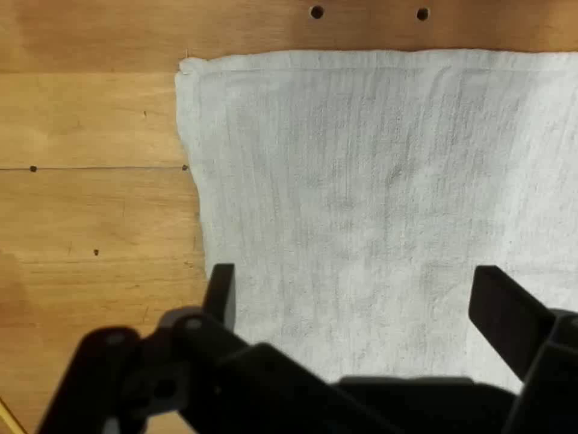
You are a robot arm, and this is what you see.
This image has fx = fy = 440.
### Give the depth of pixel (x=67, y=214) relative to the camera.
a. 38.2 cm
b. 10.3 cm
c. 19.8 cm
a

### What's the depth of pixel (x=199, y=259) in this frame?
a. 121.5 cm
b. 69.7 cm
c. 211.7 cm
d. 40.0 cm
d

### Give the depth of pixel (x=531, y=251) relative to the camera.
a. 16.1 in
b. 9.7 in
a

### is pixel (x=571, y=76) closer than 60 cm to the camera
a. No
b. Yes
b

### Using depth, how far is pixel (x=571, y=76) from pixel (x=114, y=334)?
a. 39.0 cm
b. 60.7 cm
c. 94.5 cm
a

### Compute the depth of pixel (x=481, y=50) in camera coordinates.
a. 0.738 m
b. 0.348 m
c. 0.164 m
b

